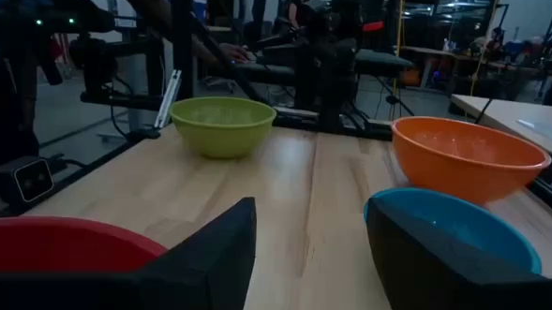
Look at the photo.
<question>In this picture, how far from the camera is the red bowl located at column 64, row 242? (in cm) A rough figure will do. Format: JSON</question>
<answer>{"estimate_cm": 20}</answer>
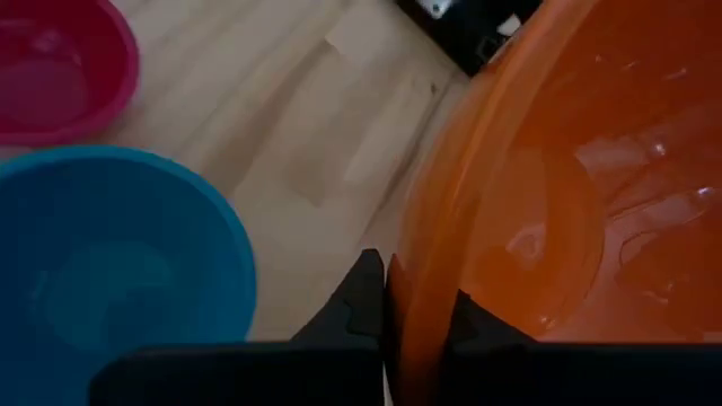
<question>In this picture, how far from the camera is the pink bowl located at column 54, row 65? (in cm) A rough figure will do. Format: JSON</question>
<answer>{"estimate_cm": 24}</answer>
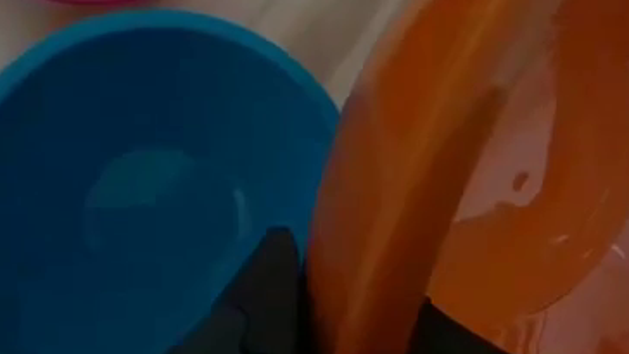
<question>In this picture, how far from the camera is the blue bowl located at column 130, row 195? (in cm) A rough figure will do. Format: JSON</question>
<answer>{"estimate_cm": 25}</answer>
